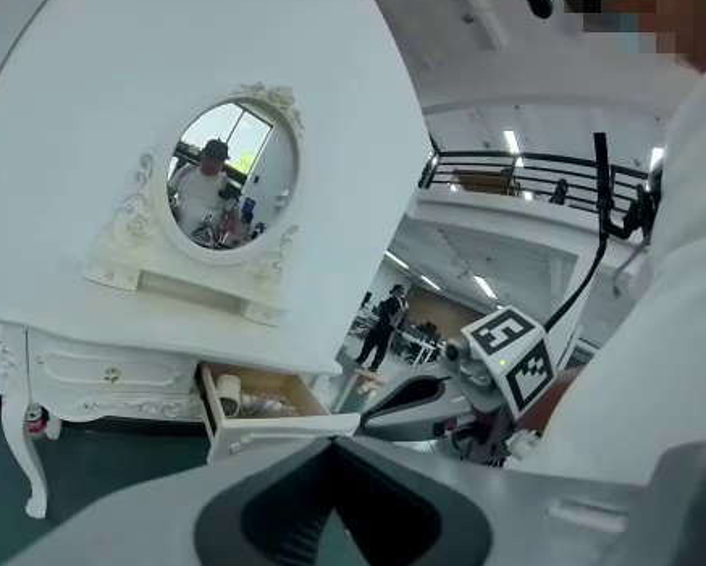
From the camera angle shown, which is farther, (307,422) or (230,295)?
(230,295)

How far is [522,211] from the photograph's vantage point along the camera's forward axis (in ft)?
7.975

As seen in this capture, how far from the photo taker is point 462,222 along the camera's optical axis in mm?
3060

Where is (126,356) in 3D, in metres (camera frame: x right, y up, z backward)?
(-0.467, -0.138, -0.362)

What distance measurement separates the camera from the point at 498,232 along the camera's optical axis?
2691mm

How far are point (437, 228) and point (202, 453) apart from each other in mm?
4042

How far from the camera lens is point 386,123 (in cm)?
111.9

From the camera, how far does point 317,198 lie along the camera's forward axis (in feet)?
3.301

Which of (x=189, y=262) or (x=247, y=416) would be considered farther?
(x=189, y=262)

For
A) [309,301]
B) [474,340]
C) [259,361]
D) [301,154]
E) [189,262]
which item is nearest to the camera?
[474,340]

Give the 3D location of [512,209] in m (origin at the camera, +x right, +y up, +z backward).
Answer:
(1.778, 0.853, -2.525)

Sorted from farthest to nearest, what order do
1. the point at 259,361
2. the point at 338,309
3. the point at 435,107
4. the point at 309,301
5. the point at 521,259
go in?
the point at 435,107, the point at 521,259, the point at 338,309, the point at 309,301, the point at 259,361

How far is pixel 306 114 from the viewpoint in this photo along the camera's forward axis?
0.851m

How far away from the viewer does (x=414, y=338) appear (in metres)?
5.652

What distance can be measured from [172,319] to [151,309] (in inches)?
2.71

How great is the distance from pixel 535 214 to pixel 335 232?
2387 millimetres

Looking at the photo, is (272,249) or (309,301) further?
(309,301)

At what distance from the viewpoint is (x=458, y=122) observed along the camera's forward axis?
422.3 cm

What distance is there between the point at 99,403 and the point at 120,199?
1.946 ft

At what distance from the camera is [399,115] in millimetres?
1154

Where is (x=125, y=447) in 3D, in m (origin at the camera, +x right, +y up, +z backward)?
(-0.974, -0.680, -0.625)

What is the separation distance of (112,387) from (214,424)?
253 mm

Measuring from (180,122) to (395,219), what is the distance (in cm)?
108.4
